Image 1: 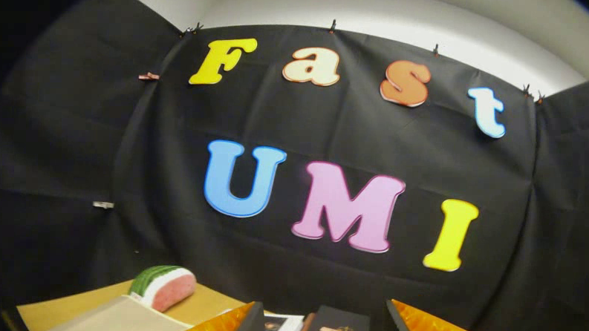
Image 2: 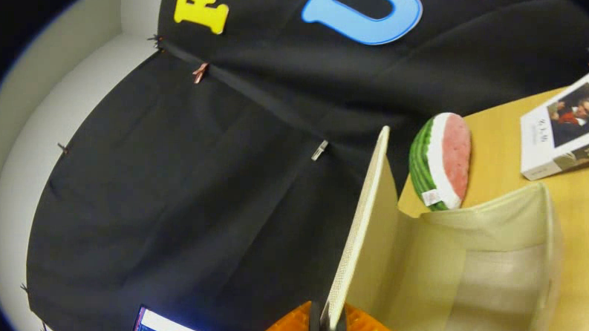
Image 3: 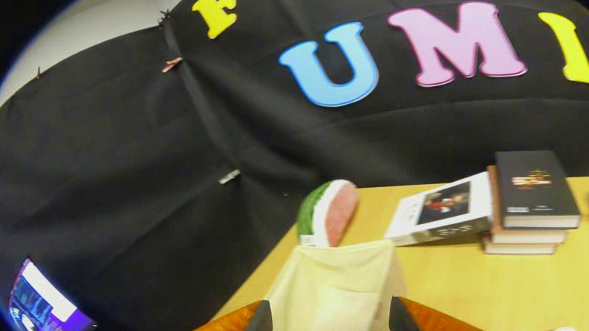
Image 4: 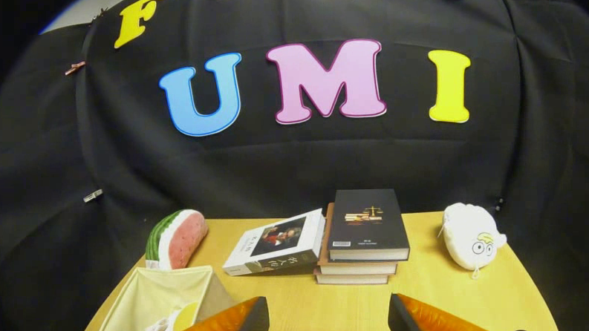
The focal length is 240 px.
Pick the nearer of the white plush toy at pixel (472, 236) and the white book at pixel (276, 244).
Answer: The white plush toy is closest.
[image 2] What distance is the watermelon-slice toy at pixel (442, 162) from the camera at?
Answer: I'd say 45.5cm.
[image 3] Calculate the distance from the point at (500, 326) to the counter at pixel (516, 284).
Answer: approx 10.4cm
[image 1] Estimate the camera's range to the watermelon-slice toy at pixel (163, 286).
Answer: Roughly 57.1cm from the viewpoint.
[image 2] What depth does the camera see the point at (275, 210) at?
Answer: About 95.4cm from the camera.
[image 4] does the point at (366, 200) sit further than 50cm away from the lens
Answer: yes
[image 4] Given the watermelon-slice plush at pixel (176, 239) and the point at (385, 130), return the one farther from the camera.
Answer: My answer is the point at (385, 130).
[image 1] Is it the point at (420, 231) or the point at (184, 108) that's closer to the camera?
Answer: The point at (420, 231) is closer.
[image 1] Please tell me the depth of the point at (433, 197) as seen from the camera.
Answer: About 77.7cm.
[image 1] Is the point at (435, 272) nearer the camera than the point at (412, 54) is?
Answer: yes
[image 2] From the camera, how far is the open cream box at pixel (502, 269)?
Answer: Somewhere near 24.2cm.
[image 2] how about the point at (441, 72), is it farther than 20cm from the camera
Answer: yes
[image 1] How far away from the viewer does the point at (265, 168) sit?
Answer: Roughly 92.5cm.
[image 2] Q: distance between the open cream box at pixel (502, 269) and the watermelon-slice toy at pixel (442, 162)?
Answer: Roughly 28.7cm in a straight line.
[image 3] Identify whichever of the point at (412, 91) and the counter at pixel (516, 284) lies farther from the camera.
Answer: The point at (412, 91) is further away.
